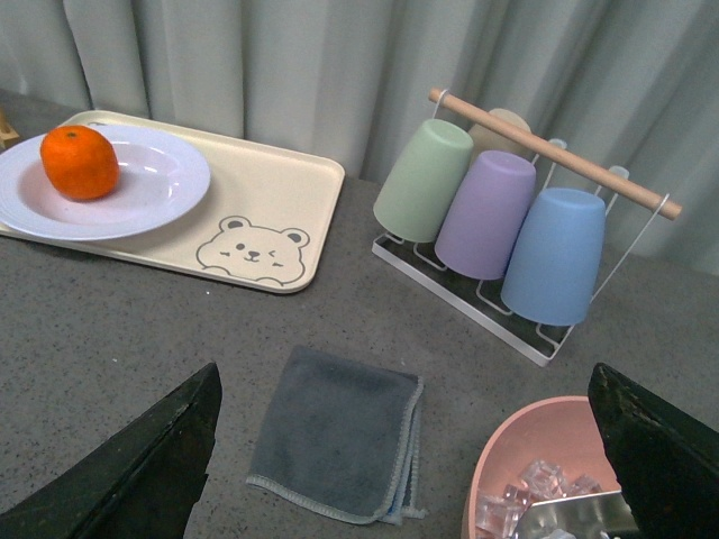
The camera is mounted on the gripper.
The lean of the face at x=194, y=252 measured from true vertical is 89°.
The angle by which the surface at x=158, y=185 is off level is 7°.
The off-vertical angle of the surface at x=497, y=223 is 14°.
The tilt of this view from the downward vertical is 48°.
